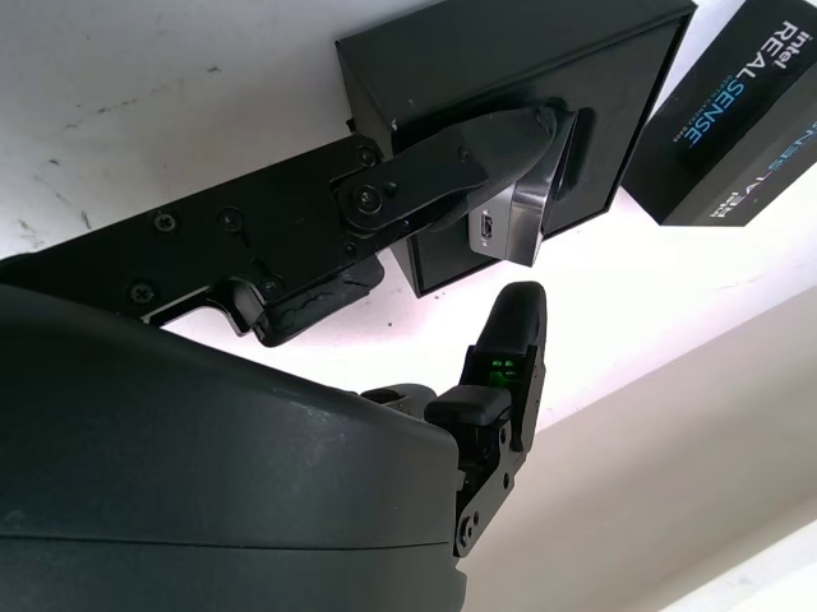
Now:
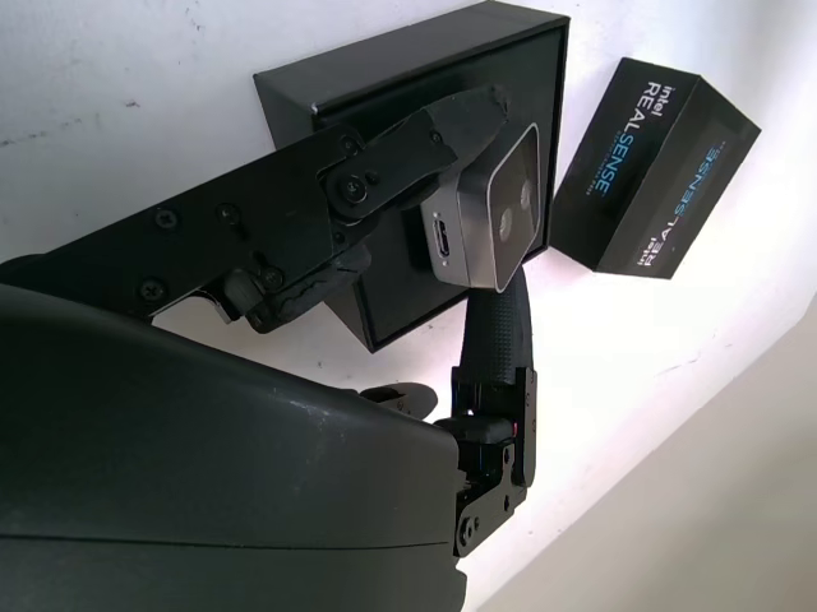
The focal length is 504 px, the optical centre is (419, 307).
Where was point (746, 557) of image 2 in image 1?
[749, 451]
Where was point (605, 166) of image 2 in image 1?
[703, 113]
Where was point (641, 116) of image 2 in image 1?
[761, 63]
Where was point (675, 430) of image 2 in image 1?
[716, 337]
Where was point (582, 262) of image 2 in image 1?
[650, 212]
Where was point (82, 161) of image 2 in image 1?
[169, 123]
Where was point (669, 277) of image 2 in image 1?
[743, 224]
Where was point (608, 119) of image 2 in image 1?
[721, 58]
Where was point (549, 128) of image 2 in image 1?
[640, 103]
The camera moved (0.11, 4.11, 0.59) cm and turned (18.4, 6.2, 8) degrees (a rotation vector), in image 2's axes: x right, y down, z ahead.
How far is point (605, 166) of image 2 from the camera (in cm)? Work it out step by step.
In image 1: (703, 113)
Lens distortion: small
Corrected for the turn = (703, 113) rotated by (-18.4, -6.2, -8) degrees = (602, 259)
Parallax in y = 259 − 166 = 93 px
Pixels from centre = 259 − 307 = -48 px
Depth = (focal length × move down − pixels from centre × move ahead) / parallax = (504 × 4.11 − (-48) × 0.59) / 93 = (2071.44 − (-28.32)) / 93 = 2099.76 / 93 = 22.6 cm
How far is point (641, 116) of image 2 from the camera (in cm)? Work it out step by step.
In image 1: (761, 63)
Lens distortion: small
Corrected for the turn = (761, 63) rotated by (-18.4, -6.2, -8) degrees = (637, 215)
Parallax in y = 215 − 116 = 99 px
Pixels from centre = 215 − 307 = -92 px
Depth = (focal length × move down − pixels from centre × move ahead) / parallax = (504 × 4.11 − (-92) × 0.59) / 99 = (2071.44 − (-54.28)) / 99 = 2125.72 / 99 = 21.5 cm
